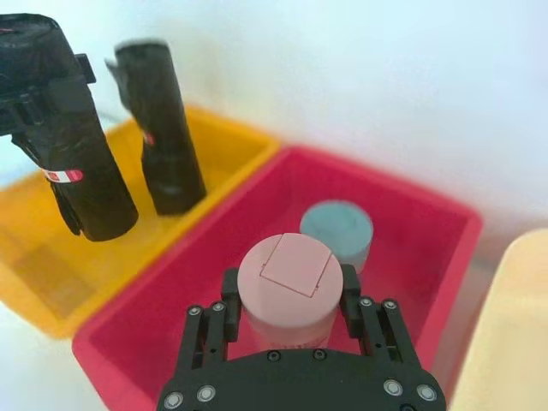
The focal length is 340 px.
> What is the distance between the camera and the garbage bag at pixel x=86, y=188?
The camera is 23.7 centimetres from the garbage bag at pixel x=86, y=188.
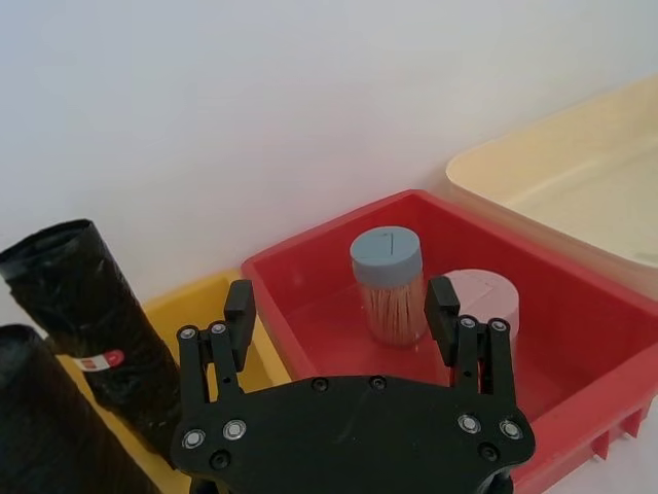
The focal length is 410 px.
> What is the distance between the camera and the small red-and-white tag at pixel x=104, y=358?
The camera is 22.7 centimetres from the small red-and-white tag at pixel x=104, y=358.
